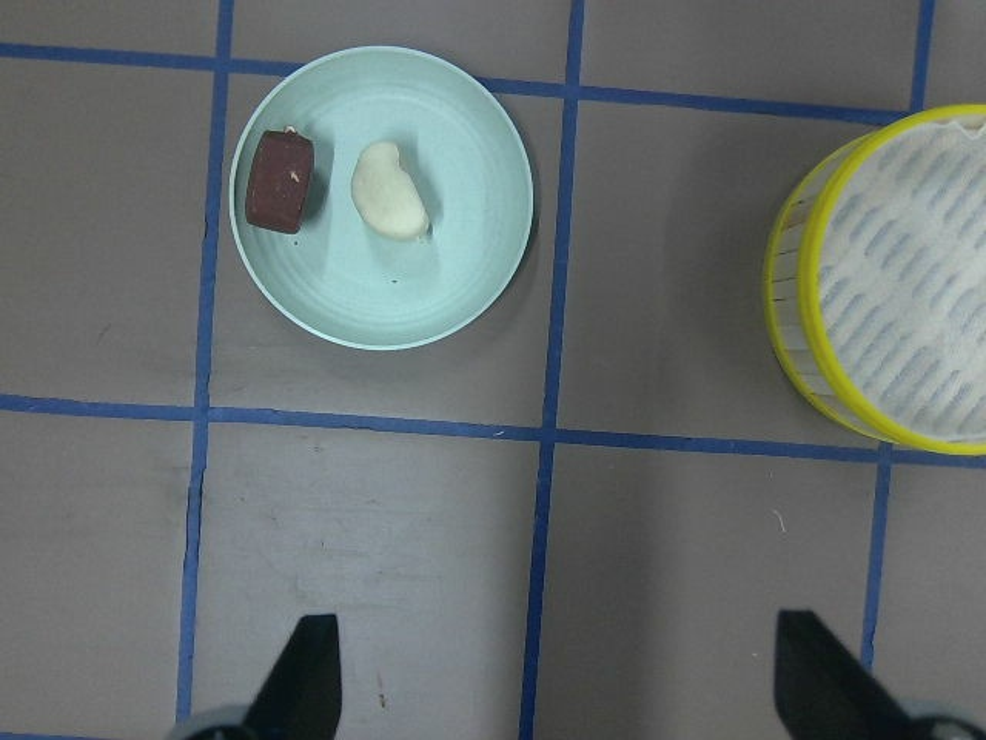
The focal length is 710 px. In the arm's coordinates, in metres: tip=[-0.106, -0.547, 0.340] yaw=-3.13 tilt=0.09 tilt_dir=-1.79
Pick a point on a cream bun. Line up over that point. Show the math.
Cream bun: at (390, 191)
Where the gripper would land: (505, 447)
Offset right in the picture ≈ -0.072 m
Offset up in the picture ≈ 0.169 m
Picture right, in the arm's axes = (cos(yaw), sin(yaw)) = (cos(-3.13), sin(-3.13)) = (-1.000, -0.012)
Picture up, in the arm's axes = (-sin(yaw), cos(yaw)) = (0.012, -1.000)
Move = offset right × picture right + offset up × picture up = -0.072 × (-1.000, -0.012) + 0.169 × (0.012, -1.000) = (0.074, -0.168) m
New position = tip + move = (-0.106, -0.547) + (0.074, -0.168) = (-0.032, -0.715) m
Length of the move = √(0.074² + (-0.168)²) = 0.184 m
Lined up before the move (within 0.02 m)? 0.184 ≥ 0.02, so no
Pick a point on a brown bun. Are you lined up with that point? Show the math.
Brown bun: at (282, 181)
Where the gripper would land: (505, 447)
Offset right in the picture ≈ -0.139 m
Offset up in the picture ≈ 0.176 m
Picture right, in the arm's axes = (cos(yaw), sin(yaw)) = (cos(-3.13), sin(-3.13)) = (-1.000, -0.012)
Picture up, in the arm's axes = (-sin(yaw), cos(yaw)) = (0.012, -1.000)
Move = offset right × picture right + offset up × picture up = -0.139 × (-1.000, -0.012) + 0.176 × (0.012, -1.000) = (0.141, -0.174) m
New position = tip + move = (-0.106, -0.547) + (0.141, -0.174) = (0.035, -0.721) m
Length of the move = √(0.141² + (-0.174)²) = 0.224 m
Lined up (within 0.02 m)? 0.224 ≥ 0.02, so no
